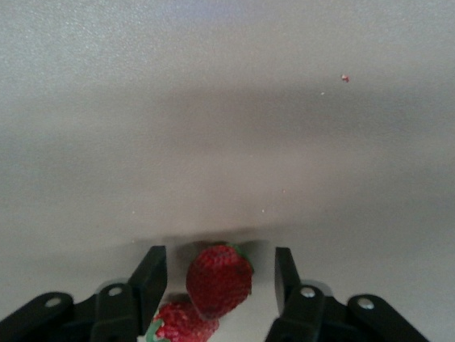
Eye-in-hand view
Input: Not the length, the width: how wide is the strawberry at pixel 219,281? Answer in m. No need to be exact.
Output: 0.03 m
